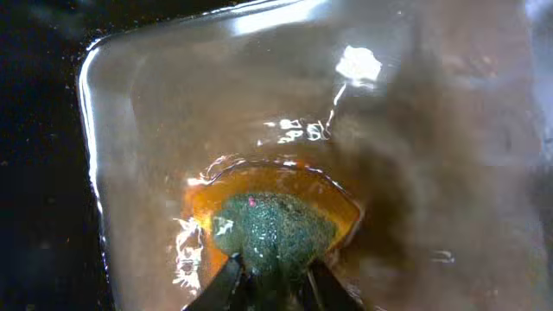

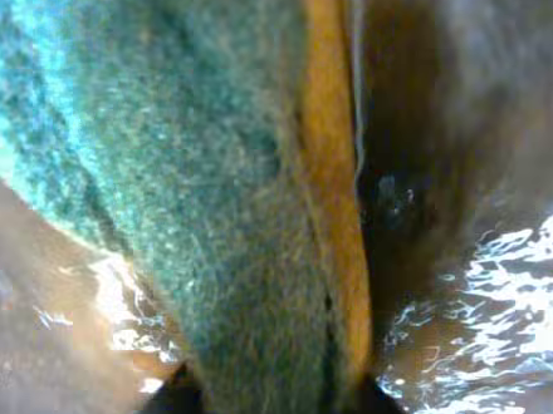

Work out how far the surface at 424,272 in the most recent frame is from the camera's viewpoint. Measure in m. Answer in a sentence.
The z-distance from the camera to the surface at 424,272 in the most recent frame is 0.082 m.
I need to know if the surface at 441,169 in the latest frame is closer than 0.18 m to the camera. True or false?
true
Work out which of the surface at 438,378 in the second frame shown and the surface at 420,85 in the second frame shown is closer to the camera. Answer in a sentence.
Out of the surface at 438,378 in the second frame shown and the surface at 420,85 in the second frame shown, closest to the camera is the surface at 420,85 in the second frame shown.
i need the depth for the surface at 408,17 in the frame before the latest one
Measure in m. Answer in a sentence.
Looking through the camera, the surface at 408,17 in the frame before the latest one is about 0.081 m away.
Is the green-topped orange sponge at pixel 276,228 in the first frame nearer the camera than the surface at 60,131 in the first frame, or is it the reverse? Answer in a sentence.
Of the green-topped orange sponge at pixel 276,228 in the first frame and the surface at 60,131 in the first frame, nearest the camera position is the green-topped orange sponge at pixel 276,228 in the first frame.
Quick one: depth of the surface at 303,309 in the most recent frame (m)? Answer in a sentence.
The surface at 303,309 in the most recent frame lies at roughly 0.074 m from the camera.
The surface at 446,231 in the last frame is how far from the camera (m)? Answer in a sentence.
The range from the camera to the surface at 446,231 in the last frame is 0.078 m.
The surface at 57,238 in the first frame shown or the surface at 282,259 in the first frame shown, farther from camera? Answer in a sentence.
When the surface at 57,238 in the first frame shown and the surface at 282,259 in the first frame shown are compared by camera distance, the farther is the surface at 57,238 in the first frame shown.
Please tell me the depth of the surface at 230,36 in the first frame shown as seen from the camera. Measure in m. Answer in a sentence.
Relative to the camera, the surface at 230,36 in the first frame shown sits at a depth of 0.091 m.
